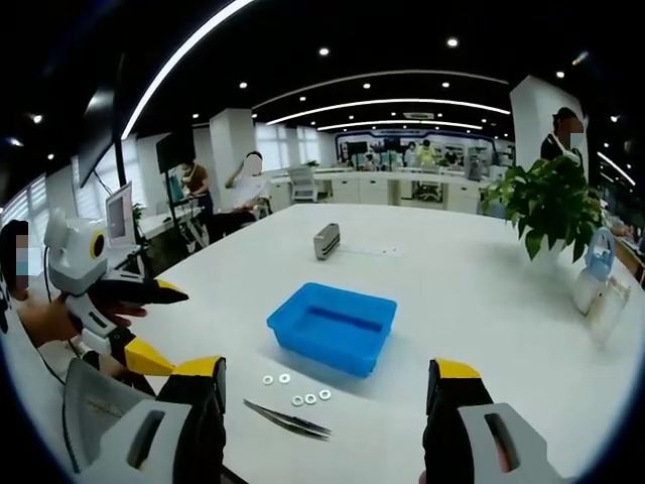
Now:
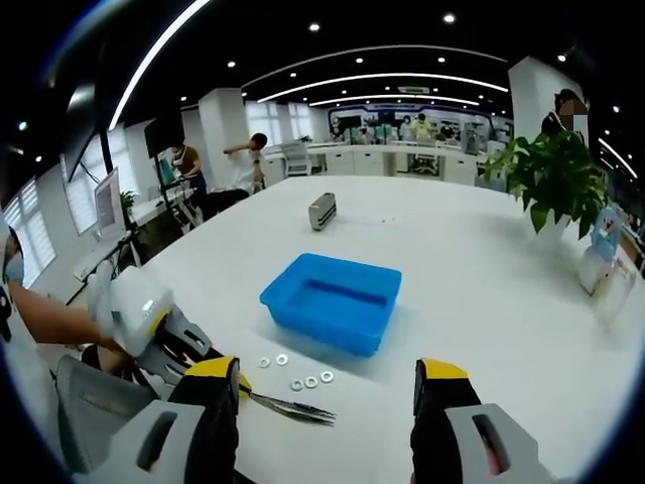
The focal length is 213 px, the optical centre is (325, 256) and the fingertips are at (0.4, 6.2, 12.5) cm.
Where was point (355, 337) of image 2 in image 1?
[352, 359]
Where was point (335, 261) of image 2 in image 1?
[336, 291]
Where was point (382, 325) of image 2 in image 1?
[377, 349]
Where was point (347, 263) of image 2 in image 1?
[347, 293]
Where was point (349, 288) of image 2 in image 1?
[348, 316]
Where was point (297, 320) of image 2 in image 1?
[300, 343]
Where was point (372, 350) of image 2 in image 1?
[367, 371]
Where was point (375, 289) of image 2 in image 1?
[372, 317]
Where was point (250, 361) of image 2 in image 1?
[255, 378]
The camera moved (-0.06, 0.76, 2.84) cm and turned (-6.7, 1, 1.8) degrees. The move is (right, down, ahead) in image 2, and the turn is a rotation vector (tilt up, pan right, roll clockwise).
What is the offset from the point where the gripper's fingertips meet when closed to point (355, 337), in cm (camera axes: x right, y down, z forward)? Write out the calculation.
Match in image 1: (352, 359)
Lens distortion: small
Corrected for the turn = (352, 359) rotated by (6.7, -1, -1.8) degrees = (350, 329)
Disparity in y = 329 - 337 = -8 px, too small to triangulate
Estimated depth ≈ 22.3 cm
Right of the camera ≈ 3.3 cm
Down from the camera ≈ 8.9 cm
Offset = (right, down, depth) - fingertips = (3.3, 8.9, 22.3) - (0.4, 6.2, 12.5) = (2.9, 2.7, 9.8) cm
Would the fingertips close on that exact spot? no
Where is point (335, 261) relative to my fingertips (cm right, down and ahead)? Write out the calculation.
Match in image 1: (336, 291)
Lens distortion: small
Corrected for the turn = (336, 291) rotated by (6.7, -1, -1.8) degrees = (333, 265)
Disparity in y = 265 - 261 = 4 px, too small to triangulate
Estimated depth ≈ 32.8 cm
Right of the camera = (x - centre x) × depth / focal length = (335 - 325) × 32.8 / 213 = 1.5 cm
Down from the camera = (y - centre y) × depth / focal length = (261 - 256) × 32.8 / 213 = 0.8 cm
Offset = (right, down, depth) - fingertips = (1.5, 0.8, 32.8) - (0.4, 6.2, 12.5) = (1.1, -5.4, 20.3) cm
Would the fingertips close on that exact spot? no
